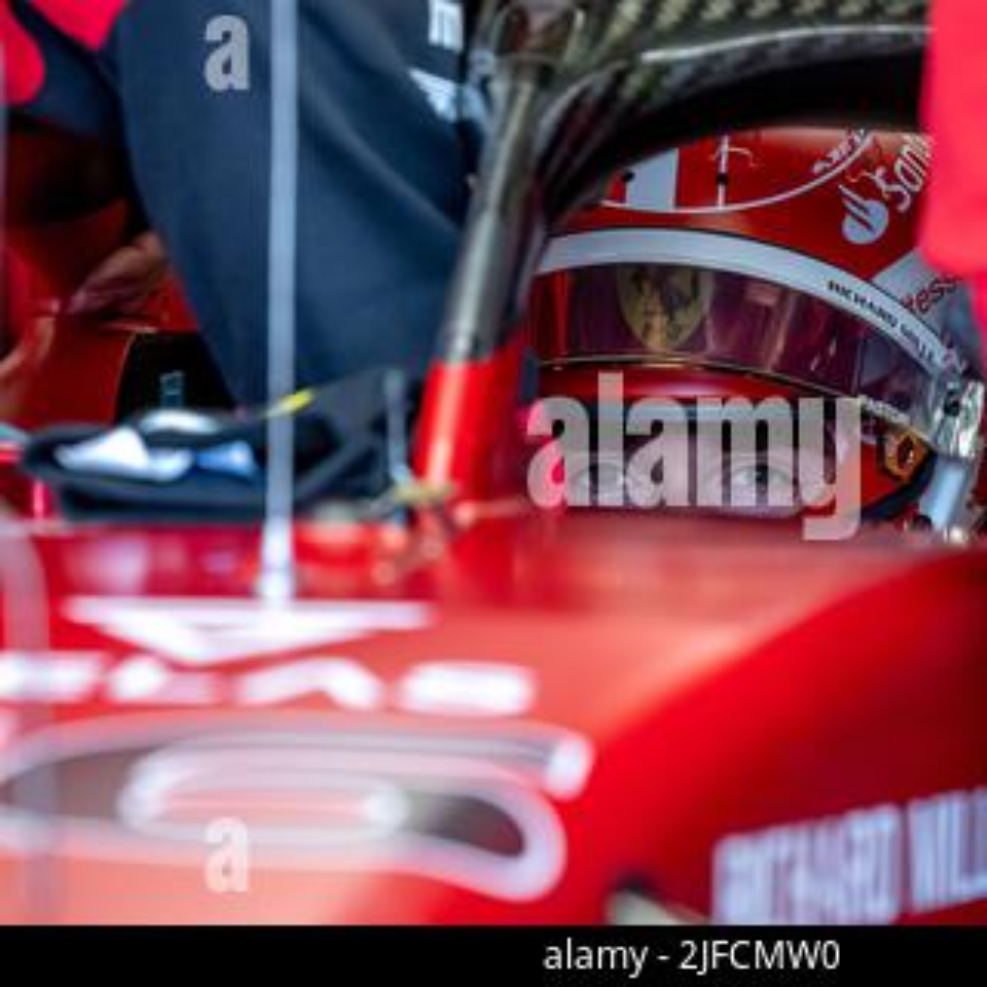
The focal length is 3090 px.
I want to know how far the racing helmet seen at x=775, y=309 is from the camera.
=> Approx. 1.70 m.
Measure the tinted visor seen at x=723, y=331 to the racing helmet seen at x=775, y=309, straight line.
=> Approx. 0.03 m.
